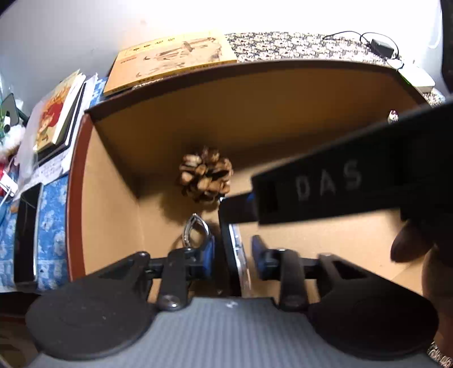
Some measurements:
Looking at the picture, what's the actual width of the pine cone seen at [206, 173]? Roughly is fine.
about 45mm
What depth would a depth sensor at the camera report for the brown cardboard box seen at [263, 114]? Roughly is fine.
about 187mm
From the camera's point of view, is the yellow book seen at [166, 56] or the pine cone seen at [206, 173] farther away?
the yellow book
